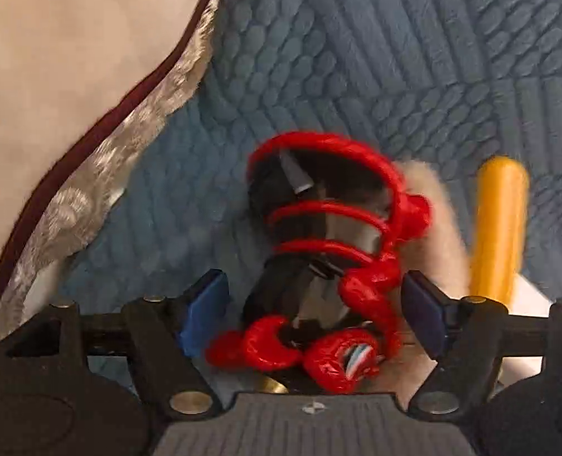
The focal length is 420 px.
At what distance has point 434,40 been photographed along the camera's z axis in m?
0.118

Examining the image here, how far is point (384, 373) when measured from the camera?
12.2 centimetres

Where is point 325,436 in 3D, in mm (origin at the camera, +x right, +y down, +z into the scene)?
(6, 31, 56)

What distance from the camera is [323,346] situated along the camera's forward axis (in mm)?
115

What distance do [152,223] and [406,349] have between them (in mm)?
107

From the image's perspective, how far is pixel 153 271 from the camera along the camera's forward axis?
0.159m

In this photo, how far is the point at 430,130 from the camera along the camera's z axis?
145 millimetres

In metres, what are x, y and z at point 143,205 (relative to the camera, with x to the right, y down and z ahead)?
(-0.057, -0.008, 0.164)

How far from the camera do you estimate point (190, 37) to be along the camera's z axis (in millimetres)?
137

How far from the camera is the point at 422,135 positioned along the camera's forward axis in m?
0.148

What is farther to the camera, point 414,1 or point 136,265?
point 136,265

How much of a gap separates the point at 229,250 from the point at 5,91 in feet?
0.346

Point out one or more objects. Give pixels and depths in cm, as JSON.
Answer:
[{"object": "fleecy cream-and-black blanket", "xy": [10, 43], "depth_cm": 7.8}]

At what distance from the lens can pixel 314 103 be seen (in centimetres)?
15.0

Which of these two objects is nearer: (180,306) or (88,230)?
(180,306)

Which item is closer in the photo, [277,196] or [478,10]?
[478,10]

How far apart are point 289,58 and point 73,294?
0.121 meters

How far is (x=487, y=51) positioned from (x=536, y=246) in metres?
0.105
